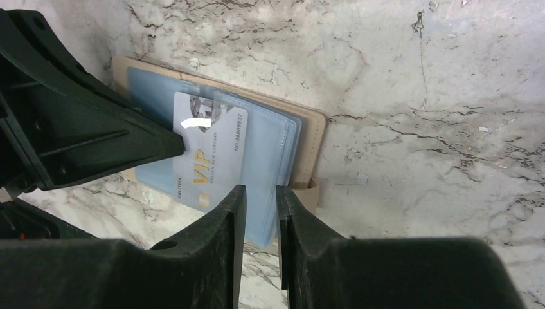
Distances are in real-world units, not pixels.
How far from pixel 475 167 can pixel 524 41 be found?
58 millimetres

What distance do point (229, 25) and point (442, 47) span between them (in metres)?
0.11

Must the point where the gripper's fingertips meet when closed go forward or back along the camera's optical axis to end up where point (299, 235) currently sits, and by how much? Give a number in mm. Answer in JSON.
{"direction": "back", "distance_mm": 69}

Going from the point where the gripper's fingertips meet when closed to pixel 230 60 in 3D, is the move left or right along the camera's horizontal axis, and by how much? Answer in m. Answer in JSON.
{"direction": "left", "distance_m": 0.021}

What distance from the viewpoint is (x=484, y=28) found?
11.8cm

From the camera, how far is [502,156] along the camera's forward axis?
131 millimetres

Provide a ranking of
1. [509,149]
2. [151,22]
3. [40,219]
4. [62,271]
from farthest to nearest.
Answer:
[40,219] > [151,22] > [509,149] > [62,271]

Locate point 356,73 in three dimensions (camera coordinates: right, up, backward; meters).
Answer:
(0.043, 0.043, -0.145)

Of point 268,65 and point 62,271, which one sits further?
point 268,65

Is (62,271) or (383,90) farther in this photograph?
(383,90)

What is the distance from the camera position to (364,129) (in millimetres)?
153

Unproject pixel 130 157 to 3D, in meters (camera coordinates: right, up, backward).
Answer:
(-0.096, -0.001, -0.185)

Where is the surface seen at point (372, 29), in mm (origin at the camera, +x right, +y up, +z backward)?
(48, 62, -135)

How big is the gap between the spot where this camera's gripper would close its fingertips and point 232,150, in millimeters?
43

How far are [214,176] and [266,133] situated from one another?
5.5 cm

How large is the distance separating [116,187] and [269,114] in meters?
0.20

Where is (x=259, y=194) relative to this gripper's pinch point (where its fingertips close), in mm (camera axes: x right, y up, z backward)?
(-3, -6, -31)

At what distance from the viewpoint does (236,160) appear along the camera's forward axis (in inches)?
7.14

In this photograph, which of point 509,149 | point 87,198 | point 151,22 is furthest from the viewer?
point 87,198

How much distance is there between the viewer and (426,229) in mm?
158

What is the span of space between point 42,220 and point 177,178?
0.937 ft

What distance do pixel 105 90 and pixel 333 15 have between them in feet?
0.49

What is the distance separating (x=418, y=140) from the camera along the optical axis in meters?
0.14

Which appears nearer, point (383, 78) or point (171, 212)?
point (383, 78)

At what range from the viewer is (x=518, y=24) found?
113 millimetres

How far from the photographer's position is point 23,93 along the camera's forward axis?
0.506 feet

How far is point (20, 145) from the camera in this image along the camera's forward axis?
6.09 inches
